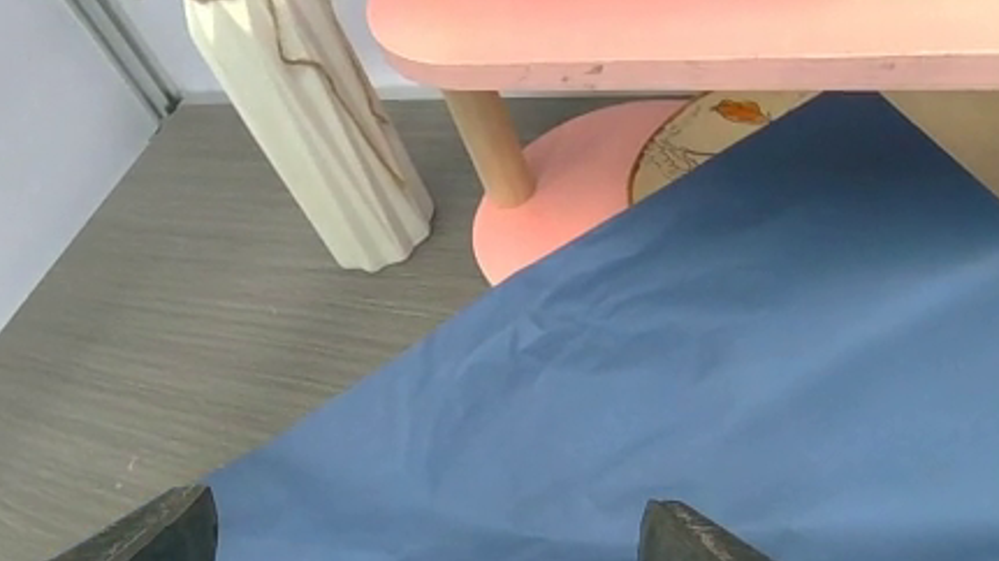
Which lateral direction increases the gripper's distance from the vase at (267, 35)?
right
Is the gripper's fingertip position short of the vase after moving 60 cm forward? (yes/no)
no
